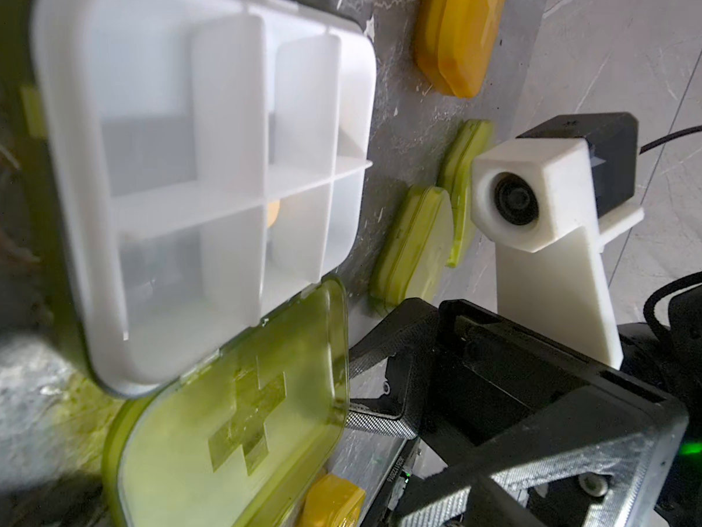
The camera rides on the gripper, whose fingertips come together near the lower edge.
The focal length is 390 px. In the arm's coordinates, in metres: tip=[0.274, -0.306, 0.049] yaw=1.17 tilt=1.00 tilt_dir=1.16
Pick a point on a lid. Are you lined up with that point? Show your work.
Lid: at (221, 453)
Going straight down, the gripper lands at: (210, 452)
Offset right in the picture ≈ 0.004 m
Offset up in the picture ≈ -0.004 m
Picture right, in the arm's axes = (cos(yaw), sin(yaw)) = (cos(1.17), sin(1.17)) = (0.390, 0.921)
Picture up, in the arm's axes = (-sin(yaw), cos(yaw)) = (-0.921, 0.390)
Move = offset right * picture right + offset up * picture up = 0.004 * (0.390, 0.921) + (-0.004) * (-0.921, 0.390) = (0.005, 0.002) m
Goal = tip + move = (0.274, -0.306) + (0.005, 0.002) = (0.279, -0.304) m
Length of the move = sqrt(0.005^2 + 0.002^2) = 0.005 m
Lined up (within 0.02 m)? 0.005 < 0.02, so yes
